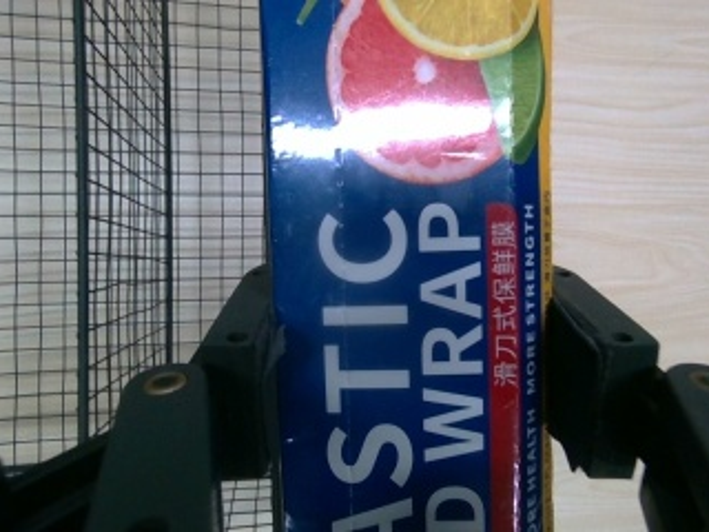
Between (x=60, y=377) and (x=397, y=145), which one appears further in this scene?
(x=60, y=377)

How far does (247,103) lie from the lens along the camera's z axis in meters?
0.324

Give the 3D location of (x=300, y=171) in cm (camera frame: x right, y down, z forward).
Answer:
(-0.9, -1.6, 8.0)

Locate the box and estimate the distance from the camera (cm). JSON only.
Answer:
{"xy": [404, 311], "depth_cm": 8.0}

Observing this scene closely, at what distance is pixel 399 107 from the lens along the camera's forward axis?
0.079 m

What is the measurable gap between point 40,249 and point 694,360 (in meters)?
0.494

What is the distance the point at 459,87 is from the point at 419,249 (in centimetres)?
2.7

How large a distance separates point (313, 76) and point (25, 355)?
12.60 inches

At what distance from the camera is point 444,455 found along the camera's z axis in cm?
8.0

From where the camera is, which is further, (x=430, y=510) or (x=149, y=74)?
(x=149, y=74)

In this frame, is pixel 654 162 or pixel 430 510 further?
pixel 654 162

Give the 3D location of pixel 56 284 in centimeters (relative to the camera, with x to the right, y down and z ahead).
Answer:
(-19.2, 1.2, 31.1)

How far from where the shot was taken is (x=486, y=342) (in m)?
0.080

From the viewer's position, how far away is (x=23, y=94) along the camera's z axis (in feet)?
1.004

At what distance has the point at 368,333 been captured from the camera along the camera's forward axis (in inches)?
3.16

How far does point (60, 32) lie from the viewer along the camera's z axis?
0.308m

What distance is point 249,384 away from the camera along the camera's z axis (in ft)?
0.236
